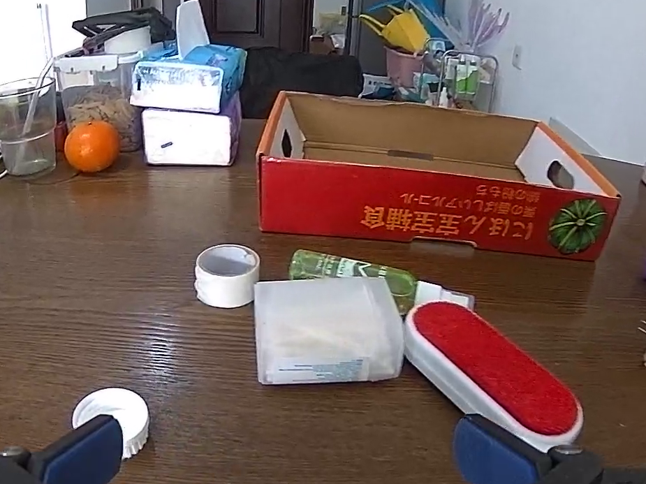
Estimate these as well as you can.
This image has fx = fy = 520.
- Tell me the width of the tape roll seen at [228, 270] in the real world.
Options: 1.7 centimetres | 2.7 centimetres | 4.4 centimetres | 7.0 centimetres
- 4.4 centimetres
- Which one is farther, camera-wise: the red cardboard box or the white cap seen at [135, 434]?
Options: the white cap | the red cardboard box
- the red cardboard box
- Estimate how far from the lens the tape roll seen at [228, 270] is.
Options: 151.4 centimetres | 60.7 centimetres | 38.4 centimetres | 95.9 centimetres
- 38.4 centimetres
